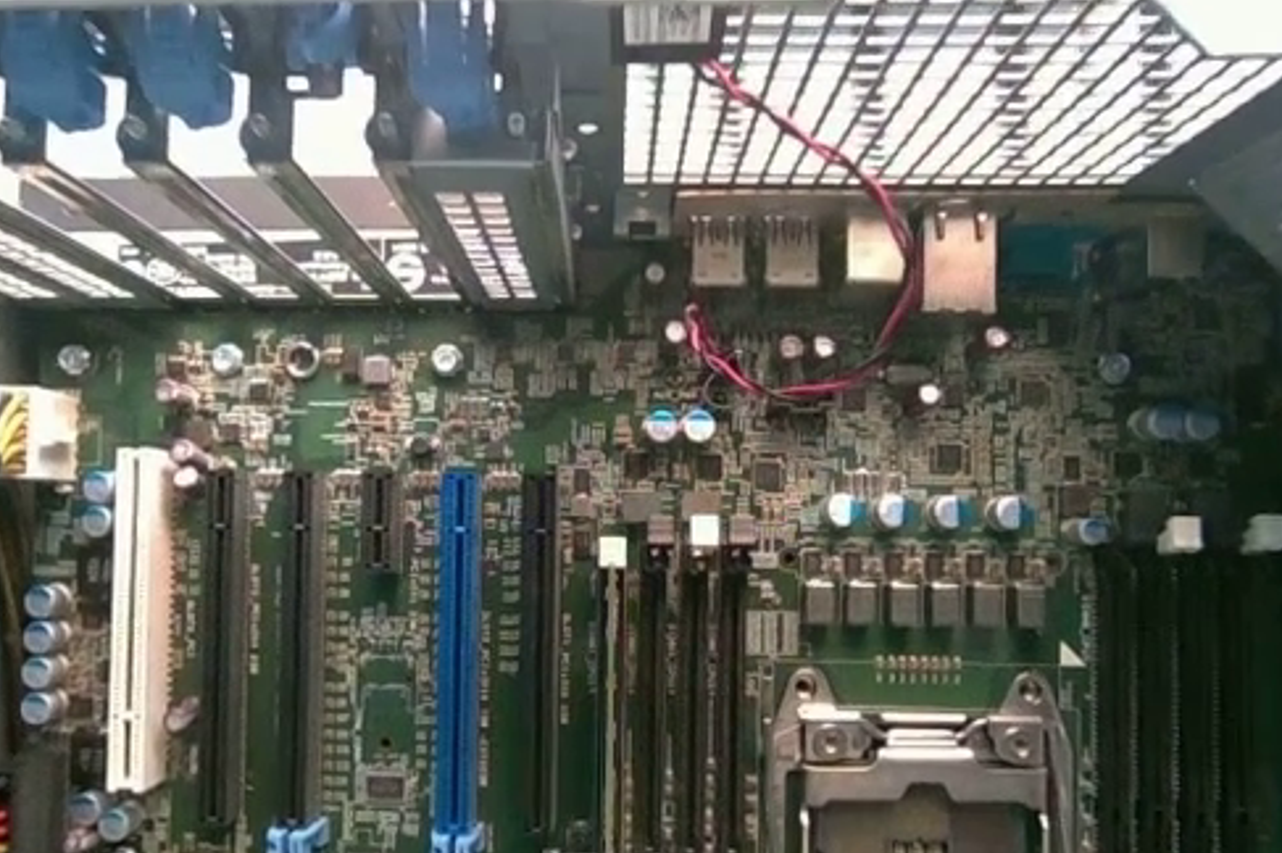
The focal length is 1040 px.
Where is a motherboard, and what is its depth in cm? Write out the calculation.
Pixel: (504, 593)
Opposite edges: (45, 654), (1114, 640)
Size in pixels = √((1114 − 45)² + (654 − 640)²) = 1069 px
True size ≈ 27.6 cm
Distance from the camera = focal length × true size ÷ size in pixels = 1040 × 27.6 ÷ 1069 = 26.9 cm
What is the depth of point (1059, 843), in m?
0.256
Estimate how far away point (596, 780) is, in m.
0.265
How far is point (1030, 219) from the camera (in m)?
0.249
